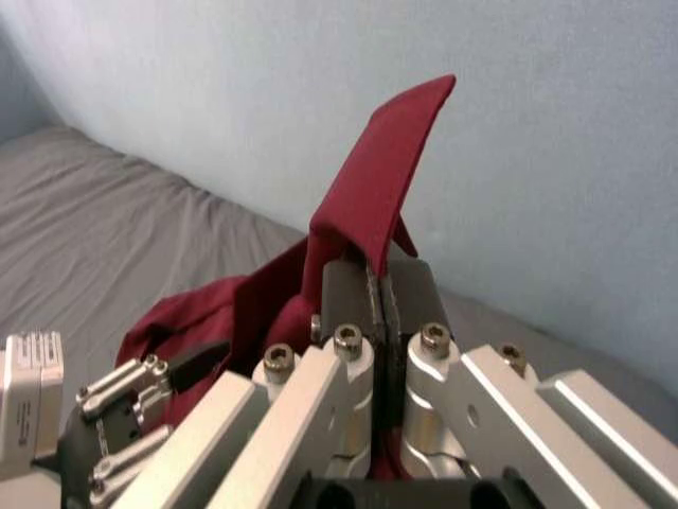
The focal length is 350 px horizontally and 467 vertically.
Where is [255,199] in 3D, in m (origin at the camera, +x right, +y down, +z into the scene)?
(-0.177, -0.095, 0.766)

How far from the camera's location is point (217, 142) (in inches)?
29.53

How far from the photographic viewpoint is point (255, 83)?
0.602m

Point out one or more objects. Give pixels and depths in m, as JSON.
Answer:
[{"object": "shirt", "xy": [381, 159], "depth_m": 0.130}]

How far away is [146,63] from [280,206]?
1.242 ft

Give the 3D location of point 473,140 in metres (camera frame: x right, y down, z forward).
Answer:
(0.169, -0.107, 0.421)

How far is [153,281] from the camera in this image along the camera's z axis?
621 mm

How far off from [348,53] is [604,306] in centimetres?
40.4

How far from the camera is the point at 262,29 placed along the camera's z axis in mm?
540

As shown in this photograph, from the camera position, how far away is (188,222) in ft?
2.435

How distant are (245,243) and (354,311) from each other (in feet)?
2.030

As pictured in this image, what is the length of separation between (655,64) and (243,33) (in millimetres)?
529

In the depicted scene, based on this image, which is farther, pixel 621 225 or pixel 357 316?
pixel 621 225

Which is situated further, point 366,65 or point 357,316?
point 366,65

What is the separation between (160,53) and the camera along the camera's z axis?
0.702 m

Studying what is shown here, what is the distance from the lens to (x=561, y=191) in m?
0.384

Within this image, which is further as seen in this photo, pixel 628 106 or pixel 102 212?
pixel 102 212

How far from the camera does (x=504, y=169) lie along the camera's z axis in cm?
41.3
